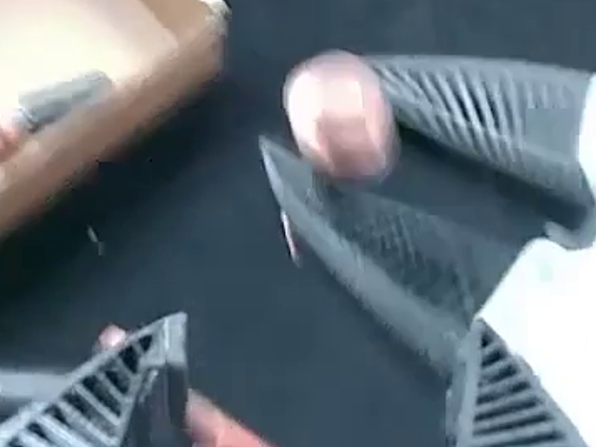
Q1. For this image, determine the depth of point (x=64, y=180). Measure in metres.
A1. around 0.281 m

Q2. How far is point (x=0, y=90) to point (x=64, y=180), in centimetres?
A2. around 4.9 cm

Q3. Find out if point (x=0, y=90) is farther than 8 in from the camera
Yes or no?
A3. yes

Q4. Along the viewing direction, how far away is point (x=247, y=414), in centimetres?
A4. around 27.0 cm

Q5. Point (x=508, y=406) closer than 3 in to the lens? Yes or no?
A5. no

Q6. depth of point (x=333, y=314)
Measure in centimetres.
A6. around 28.9 cm

